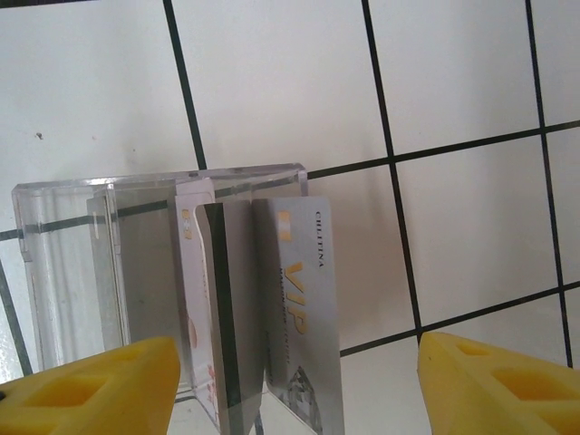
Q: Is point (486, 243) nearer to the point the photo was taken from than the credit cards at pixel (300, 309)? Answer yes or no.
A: No.
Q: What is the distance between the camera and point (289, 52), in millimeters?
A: 182 mm, roughly.
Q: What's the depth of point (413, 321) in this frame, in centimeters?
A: Maybe 21 cm.
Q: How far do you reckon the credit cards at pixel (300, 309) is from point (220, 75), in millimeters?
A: I'd say 121 mm.
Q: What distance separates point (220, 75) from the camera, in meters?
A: Point (220, 75) sits about 0.18 m away.
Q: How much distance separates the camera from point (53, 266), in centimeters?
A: Roughly 17 cm from the viewpoint.
